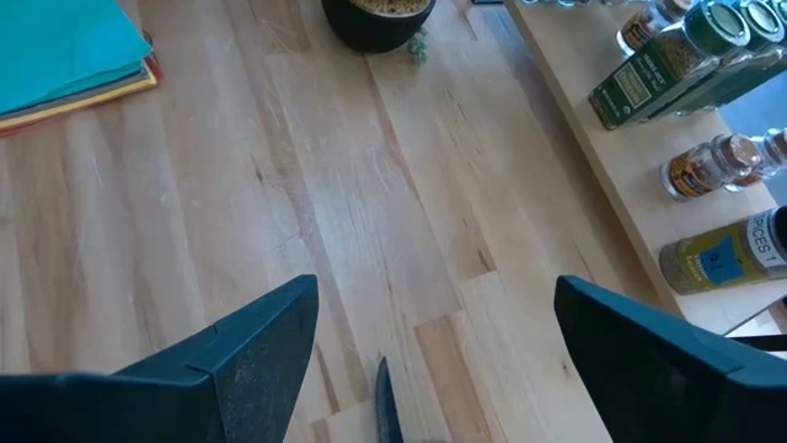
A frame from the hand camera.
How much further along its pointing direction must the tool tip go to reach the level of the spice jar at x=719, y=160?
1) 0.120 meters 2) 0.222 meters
2) 0.222 meters
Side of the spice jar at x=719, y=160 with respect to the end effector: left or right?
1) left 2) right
2) right
